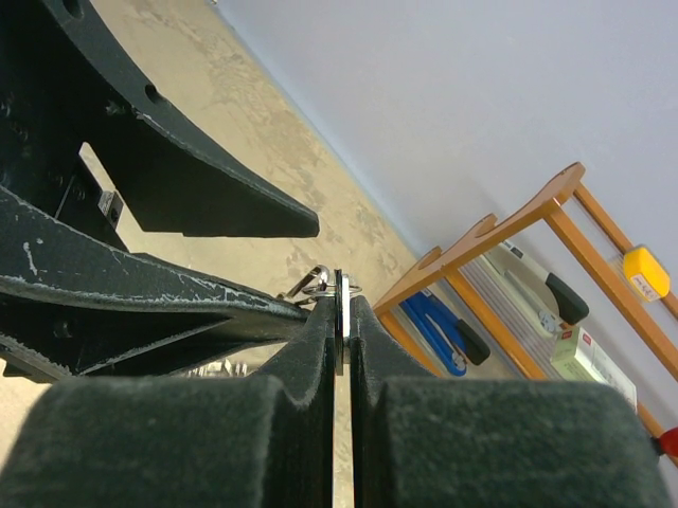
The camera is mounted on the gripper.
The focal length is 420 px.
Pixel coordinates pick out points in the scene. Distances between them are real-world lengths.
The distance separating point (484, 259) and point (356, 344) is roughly 17.7 inches.
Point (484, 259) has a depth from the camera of 20.3 inches.
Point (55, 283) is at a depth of 3.5 inches.
